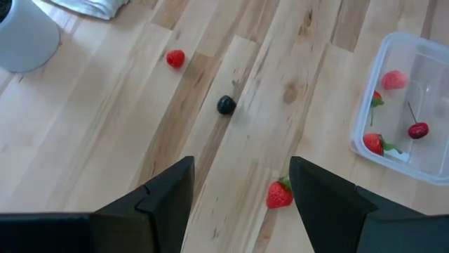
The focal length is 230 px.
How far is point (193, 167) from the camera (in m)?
0.098
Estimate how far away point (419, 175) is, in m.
0.255
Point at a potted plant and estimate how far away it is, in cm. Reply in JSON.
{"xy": [29, 29], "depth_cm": 28.7}
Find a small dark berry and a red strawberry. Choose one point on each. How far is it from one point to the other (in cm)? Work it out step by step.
Small dark berry: pixel (226, 105), depth ≈ 30.0 cm
Red strawberry: pixel (279, 197), depth ≈ 27.0 cm
Difference in the image plane ≈ 12.9 cm
Depth difference = 30.0 - 27.0 = 3.0 cm
Total distance = √(difference in the image plane² + depth difference²) = √(12.9² + 3.0²) = 13.2 cm
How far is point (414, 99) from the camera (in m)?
0.327
